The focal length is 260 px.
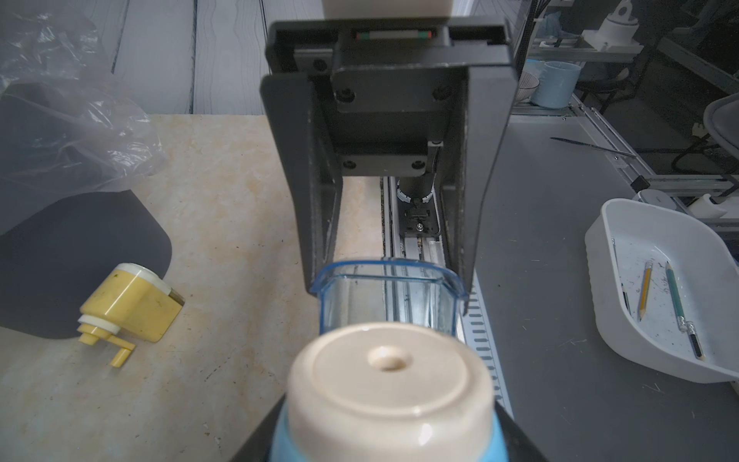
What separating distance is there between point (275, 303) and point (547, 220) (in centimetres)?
48.8

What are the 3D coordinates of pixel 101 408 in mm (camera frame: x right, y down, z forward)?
(-317, 174, 294)

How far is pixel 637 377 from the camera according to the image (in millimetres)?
329

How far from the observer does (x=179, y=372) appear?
12.51 inches

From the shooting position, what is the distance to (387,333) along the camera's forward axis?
74 millimetres

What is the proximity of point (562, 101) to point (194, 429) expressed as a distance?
0.994m

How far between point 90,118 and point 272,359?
295 millimetres

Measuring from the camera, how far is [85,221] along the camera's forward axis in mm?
268

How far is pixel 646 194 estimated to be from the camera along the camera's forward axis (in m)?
0.488

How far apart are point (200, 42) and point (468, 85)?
2.561ft

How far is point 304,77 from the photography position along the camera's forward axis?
99 millimetres

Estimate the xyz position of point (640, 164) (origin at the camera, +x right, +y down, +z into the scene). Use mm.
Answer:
(591, -172, 585)

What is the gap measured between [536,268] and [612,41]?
1.035 meters

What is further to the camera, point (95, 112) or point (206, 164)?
point (206, 164)

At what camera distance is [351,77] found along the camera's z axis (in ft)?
0.341

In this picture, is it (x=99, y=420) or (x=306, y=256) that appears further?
(x=99, y=420)

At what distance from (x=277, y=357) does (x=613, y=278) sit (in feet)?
1.482

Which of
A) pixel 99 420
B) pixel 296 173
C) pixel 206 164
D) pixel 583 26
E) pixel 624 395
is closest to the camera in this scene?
pixel 296 173

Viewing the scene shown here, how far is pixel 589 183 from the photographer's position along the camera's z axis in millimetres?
544

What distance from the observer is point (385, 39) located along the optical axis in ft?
0.343

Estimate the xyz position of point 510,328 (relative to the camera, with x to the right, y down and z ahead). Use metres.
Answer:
(0.184, 0.108, 0.361)

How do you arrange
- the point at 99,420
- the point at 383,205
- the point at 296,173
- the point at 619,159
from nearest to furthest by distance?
the point at 296,173, the point at 99,420, the point at 383,205, the point at 619,159

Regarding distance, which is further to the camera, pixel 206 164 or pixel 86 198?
pixel 206 164
